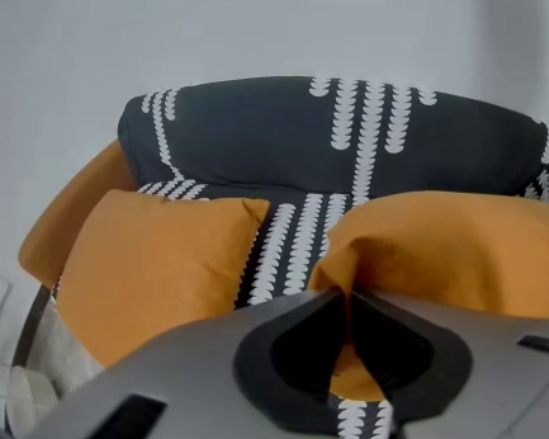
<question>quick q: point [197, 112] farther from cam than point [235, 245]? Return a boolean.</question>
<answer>True</answer>
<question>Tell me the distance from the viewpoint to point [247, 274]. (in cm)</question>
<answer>Around 40.4 centimetres.</answer>
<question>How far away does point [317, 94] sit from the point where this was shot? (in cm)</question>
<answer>Around 37.1 centimetres.</answer>
